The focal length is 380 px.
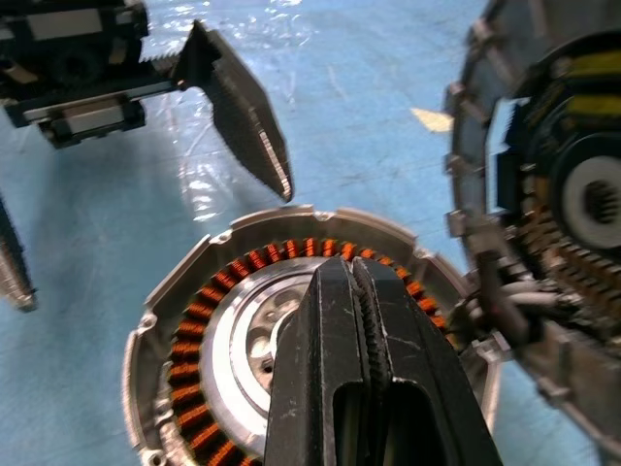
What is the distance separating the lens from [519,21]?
0.237 ft

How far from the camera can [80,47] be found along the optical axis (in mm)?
127

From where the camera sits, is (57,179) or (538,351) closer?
(538,351)

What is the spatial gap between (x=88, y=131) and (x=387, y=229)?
0.111 meters

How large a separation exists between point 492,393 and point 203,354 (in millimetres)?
72

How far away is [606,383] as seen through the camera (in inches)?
2.67

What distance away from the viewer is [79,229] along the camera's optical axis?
0.526ft

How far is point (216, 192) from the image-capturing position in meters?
0.178

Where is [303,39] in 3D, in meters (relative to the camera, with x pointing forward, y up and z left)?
(0.298, 0.152, 0.002)

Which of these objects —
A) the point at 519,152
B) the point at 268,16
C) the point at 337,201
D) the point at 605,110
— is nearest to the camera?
the point at 605,110

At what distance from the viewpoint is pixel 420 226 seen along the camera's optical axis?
168 mm

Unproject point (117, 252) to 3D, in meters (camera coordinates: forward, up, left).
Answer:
(0.153, -0.007, 0.075)

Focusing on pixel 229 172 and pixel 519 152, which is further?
pixel 229 172

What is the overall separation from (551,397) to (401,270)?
0.052 meters

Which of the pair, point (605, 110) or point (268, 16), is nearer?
point (605, 110)

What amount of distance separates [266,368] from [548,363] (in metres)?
0.064

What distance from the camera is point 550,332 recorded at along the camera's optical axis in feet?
0.260

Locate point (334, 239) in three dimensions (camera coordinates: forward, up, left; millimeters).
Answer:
(129, -2, -9)

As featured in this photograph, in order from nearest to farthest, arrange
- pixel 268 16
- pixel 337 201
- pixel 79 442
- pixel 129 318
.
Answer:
pixel 79 442
pixel 129 318
pixel 337 201
pixel 268 16

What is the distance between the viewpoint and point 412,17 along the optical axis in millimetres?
340

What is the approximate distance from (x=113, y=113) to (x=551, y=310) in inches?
5.90

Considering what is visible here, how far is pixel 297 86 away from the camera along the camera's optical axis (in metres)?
0.247

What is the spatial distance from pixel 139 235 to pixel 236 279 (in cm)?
6.6
